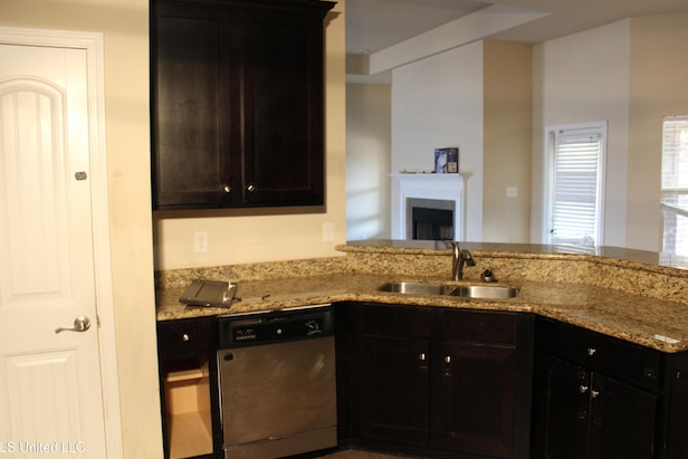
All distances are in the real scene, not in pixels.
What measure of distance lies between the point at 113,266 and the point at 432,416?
175cm

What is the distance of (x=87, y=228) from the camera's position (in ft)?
8.09

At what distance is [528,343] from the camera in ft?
9.02

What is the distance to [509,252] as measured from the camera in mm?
3295

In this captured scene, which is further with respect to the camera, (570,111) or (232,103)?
(570,111)

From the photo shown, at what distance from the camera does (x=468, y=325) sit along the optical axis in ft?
9.20

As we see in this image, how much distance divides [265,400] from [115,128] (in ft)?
4.85

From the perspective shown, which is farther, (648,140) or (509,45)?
(509,45)

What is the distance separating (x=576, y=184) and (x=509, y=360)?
3.75 meters

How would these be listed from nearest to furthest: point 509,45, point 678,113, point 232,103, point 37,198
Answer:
1. point 37,198
2. point 232,103
3. point 678,113
4. point 509,45

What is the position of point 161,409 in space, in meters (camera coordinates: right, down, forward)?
(-0.87, 0.85, 2.66)

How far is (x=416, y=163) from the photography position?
7252 millimetres

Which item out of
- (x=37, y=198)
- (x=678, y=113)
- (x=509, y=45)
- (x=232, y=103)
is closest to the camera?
(x=37, y=198)

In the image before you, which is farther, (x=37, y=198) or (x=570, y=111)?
(x=570, y=111)

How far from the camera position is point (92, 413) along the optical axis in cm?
254

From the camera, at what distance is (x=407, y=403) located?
295 centimetres

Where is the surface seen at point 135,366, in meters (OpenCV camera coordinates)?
(-0.96, 0.63, 2.59)

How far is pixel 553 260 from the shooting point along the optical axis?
3240 millimetres

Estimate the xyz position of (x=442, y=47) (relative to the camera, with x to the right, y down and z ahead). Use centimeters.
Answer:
(114, -210, 647)

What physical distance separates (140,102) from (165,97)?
1.05 feet

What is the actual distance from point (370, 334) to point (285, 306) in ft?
1.61

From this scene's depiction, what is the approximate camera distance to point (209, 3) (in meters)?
2.87

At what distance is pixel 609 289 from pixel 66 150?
277 centimetres
